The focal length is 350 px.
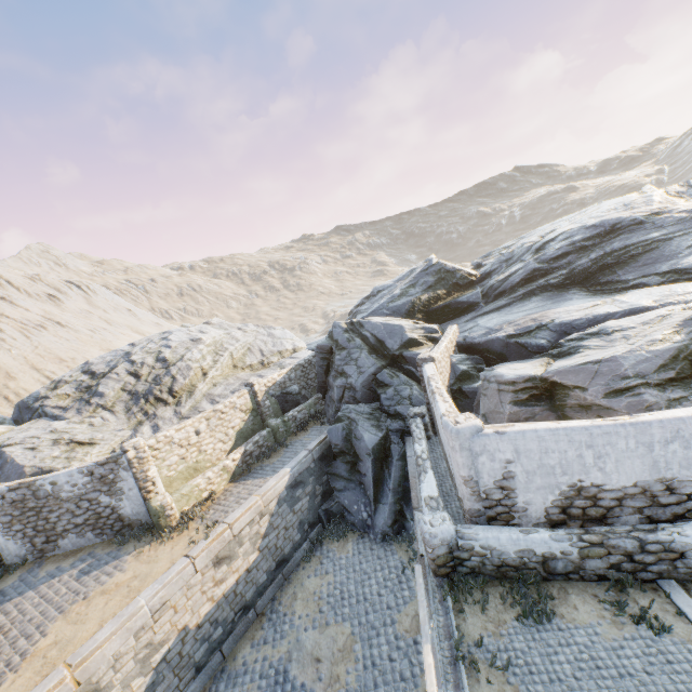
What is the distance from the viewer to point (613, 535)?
6.49m

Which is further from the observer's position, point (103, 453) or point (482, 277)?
point (482, 277)

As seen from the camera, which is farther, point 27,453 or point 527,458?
point 27,453

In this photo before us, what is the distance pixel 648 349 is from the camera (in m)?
9.06

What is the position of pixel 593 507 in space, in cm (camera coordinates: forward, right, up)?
(683, 488, -319)

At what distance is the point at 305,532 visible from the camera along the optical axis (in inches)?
563

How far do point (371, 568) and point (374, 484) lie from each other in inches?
114

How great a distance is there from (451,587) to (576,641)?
7.37 feet

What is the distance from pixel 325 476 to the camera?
15.8m

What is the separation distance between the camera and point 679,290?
1255 cm

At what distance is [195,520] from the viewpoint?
12.4 m

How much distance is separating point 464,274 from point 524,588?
19.2 metres

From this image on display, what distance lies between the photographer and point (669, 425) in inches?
241

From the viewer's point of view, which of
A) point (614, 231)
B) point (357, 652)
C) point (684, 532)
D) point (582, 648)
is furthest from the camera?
point (614, 231)

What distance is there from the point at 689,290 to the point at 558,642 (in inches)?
505

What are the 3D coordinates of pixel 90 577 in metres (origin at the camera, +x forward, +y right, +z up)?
(10.84, -8.01, -7.26)

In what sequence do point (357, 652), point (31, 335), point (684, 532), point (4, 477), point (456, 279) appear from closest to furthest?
point (684, 532) → point (357, 652) → point (4, 477) → point (456, 279) → point (31, 335)

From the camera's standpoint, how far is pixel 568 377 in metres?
9.99

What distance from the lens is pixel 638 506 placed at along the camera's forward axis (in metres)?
6.59

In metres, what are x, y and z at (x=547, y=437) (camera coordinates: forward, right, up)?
(6.75, 3.94, -1.78)

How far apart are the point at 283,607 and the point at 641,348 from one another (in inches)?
535

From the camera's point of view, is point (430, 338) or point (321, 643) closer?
point (321, 643)

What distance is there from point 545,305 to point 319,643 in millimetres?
16199
